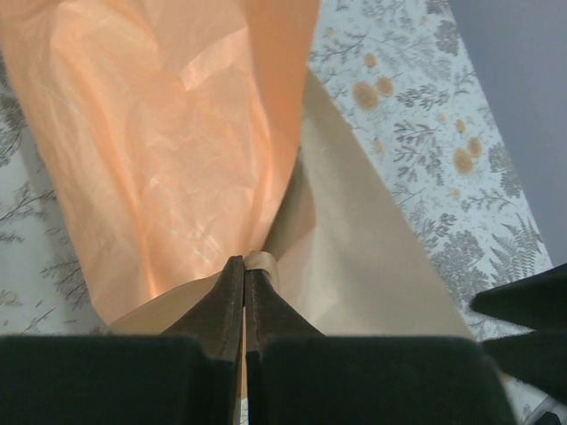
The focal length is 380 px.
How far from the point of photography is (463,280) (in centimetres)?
51.2

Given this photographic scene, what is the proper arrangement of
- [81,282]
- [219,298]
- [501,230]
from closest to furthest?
[219,298]
[81,282]
[501,230]

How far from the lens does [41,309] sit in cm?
27.2

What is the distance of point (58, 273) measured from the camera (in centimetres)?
28.2

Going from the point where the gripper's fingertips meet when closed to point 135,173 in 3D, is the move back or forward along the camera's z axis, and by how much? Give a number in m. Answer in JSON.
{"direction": "forward", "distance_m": 0.107}

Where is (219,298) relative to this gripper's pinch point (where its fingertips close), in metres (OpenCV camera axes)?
(-0.003, 0.002, -0.049)

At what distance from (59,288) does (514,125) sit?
27.39 inches

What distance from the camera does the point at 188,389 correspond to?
0.113ft

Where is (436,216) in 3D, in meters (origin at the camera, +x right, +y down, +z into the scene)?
(0.196, 0.005, 0.509)

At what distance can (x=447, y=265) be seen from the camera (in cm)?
50.4

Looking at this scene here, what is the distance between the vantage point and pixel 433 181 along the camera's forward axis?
0.519 meters

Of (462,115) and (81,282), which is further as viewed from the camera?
(462,115)

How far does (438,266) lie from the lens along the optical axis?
49.3cm

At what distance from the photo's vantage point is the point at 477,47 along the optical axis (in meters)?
0.634

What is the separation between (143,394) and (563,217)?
0.773 meters

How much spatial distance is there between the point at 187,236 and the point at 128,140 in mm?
80

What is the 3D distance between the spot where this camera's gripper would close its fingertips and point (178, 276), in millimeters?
108

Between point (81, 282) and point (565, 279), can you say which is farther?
point (81, 282)

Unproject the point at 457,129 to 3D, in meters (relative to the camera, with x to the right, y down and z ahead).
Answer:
(0.247, -0.118, 0.565)

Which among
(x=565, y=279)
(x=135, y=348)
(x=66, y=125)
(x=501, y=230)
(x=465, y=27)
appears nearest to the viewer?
(x=135, y=348)

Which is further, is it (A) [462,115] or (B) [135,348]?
(A) [462,115]

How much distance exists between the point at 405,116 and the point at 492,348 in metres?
0.375

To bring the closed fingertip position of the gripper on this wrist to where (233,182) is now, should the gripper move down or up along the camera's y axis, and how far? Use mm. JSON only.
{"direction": "up", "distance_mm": 42}

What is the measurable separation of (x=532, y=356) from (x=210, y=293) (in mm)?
168

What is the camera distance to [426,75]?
1.817 ft

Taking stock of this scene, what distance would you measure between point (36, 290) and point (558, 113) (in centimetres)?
71.8

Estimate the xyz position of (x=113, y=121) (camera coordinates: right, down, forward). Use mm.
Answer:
(-118, -63, 256)
